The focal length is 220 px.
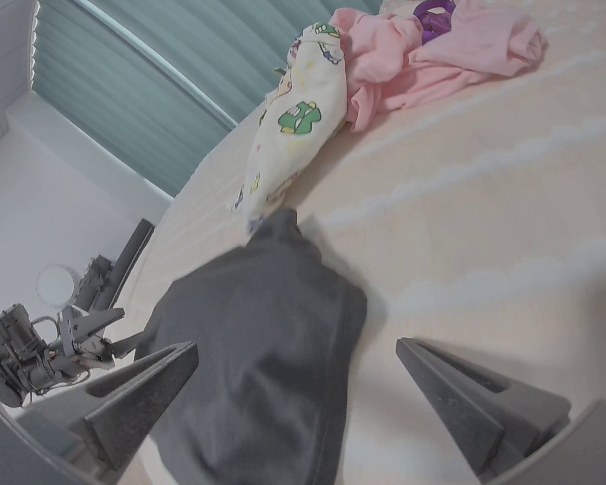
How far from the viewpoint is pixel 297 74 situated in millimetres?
198

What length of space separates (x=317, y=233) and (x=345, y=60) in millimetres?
188

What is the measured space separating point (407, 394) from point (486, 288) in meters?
0.061

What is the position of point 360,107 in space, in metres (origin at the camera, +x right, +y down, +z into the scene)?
(0.059, -0.134, 0.194)

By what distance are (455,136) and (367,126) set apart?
0.104 meters

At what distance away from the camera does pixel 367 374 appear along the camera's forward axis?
0.100 meters

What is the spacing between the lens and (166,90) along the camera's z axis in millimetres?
1346

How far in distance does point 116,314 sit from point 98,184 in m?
2.798

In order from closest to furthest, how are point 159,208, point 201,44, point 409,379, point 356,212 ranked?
point 409,379 → point 356,212 → point 201,44 → point 159,208

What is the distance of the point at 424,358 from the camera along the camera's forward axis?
73mm

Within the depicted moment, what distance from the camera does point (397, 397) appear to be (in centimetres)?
8.5

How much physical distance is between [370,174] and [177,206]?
108.0cm

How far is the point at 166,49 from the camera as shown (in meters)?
1.064

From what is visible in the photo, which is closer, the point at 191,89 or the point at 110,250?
the point at 191,89

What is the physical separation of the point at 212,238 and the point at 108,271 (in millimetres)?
2482

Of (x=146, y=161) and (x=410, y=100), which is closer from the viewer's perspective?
(x=410, y=100)

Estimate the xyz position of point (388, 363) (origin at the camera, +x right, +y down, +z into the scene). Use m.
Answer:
(0.043, 0.060, 0.097)

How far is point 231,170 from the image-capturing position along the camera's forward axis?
555mm

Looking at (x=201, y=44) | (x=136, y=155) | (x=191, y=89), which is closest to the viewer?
(x=201, y=44)

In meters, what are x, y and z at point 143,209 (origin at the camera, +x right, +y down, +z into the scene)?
(-1.946, -0.393, 2.264)

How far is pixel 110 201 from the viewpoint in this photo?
1.975 m

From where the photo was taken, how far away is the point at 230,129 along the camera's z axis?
5.402 ft

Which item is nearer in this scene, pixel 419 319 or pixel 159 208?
pixel 419 319
